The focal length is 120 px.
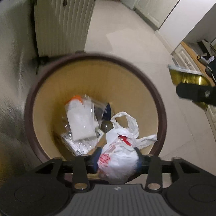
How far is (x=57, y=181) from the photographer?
59mm

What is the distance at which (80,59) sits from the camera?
24.0 centimetres

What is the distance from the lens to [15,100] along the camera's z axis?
268 millimetres

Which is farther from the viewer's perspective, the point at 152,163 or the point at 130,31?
the point at 130,31

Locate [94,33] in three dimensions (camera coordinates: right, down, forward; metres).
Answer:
(-0.150, -0.781, 1.116)

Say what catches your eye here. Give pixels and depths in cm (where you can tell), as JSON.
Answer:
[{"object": "round bin", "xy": [34, 103], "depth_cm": 17.7}, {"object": "clear packet", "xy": [81, 119]}, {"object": "white plastic bag", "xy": [117, 159], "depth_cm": 10.5}]

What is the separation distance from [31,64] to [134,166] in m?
0.678

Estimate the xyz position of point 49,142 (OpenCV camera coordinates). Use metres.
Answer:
(-0.110, 0.061, 0.208)

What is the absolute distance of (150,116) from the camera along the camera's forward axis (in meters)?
0.251

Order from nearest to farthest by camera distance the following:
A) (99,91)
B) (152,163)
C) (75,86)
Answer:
(152,163) < (75,86) < (99,91)

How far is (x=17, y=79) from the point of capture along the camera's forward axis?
30.2 cm

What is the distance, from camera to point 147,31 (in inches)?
57.78

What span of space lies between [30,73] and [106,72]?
437 mm

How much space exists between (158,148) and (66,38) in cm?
81.7

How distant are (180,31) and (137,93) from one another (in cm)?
146.1

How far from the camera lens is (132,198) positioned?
4.6 centimetres

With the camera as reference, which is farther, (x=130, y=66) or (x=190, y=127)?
(x=190, y=127)

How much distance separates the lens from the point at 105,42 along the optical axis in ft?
3.550
